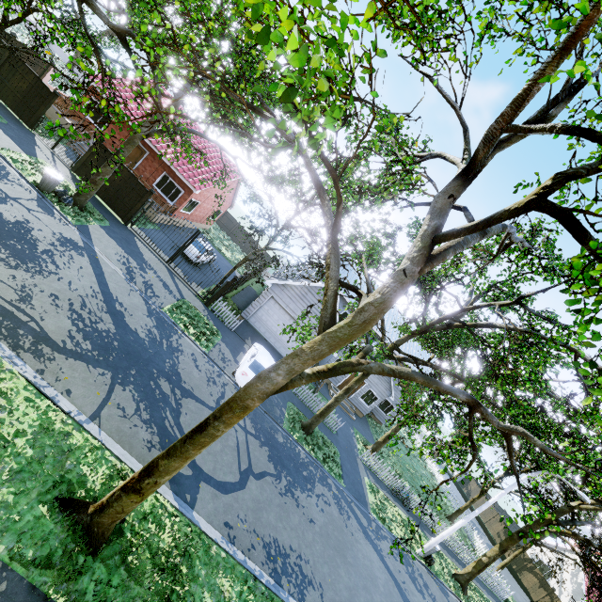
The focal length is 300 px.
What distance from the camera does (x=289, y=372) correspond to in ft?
16.8

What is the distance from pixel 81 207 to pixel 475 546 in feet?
125

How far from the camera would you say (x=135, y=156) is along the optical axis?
72.9 feet

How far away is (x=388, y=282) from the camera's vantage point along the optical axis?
5031mm

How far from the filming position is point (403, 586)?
44.4 feet

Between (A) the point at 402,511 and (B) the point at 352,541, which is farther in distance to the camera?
(A) the point at 402,511

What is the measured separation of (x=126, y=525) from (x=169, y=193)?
21.5 m

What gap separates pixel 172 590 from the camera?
252 inches

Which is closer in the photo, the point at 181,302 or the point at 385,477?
the point at 181,302

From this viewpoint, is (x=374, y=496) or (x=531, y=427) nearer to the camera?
(x=531, y=427)

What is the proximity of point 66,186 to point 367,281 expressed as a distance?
17.0 m

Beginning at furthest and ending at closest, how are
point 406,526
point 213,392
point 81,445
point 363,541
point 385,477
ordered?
point 385,477, point 406,526, point 363,541, point 213,392, point 81,445

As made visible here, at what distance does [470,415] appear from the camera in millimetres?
5918

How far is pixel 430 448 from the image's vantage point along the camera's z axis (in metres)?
8.52

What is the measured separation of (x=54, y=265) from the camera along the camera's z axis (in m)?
10.7

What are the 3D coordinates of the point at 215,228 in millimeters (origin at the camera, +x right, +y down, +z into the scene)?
(-10385, -8893, 36719)

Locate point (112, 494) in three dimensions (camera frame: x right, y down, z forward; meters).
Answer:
(-3.70, 3.79, 5.90)

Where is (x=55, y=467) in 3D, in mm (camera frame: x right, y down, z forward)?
(-5113, 3484, 6281)

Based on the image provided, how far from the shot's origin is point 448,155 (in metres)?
8.66

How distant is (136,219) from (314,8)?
16961mm

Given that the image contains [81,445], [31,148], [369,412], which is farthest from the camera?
[369,412]

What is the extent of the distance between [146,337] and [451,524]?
28.3 metres

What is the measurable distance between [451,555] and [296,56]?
93.5 feet
